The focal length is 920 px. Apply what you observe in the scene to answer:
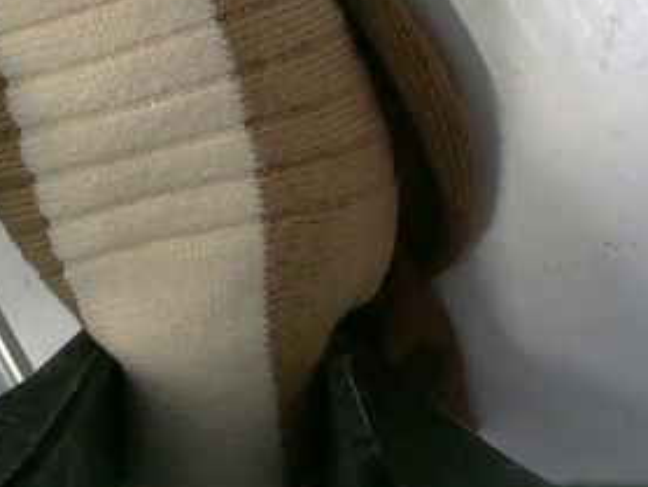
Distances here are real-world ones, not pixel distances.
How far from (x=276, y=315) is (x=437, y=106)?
0.103 feet

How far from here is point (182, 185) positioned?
3.98 inches

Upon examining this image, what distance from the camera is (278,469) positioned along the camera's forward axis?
7.9 centimetres

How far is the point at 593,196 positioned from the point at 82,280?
0.060 m

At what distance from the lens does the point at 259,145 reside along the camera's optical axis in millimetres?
100

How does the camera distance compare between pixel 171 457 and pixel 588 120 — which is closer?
pixel 171 457

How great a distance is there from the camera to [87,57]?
9.7 centimetres

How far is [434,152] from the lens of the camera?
0.112 meters

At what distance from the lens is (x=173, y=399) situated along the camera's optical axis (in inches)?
3.86

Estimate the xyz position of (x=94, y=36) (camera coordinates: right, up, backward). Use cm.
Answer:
(-2.5, 2.2, -9.6)

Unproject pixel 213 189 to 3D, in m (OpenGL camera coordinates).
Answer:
(-0.012, 0.006, -0.101)

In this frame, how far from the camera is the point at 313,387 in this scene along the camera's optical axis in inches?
4.55

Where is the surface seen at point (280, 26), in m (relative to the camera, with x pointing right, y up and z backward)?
(-0.005, 0.024, -0.098)

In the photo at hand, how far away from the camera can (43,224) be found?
10.4cm

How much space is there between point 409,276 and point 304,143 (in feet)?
0.109

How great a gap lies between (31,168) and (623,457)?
83mm

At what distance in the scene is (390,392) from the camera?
0.100 m

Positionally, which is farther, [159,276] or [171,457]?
[159,276]

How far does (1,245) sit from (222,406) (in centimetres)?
20.0
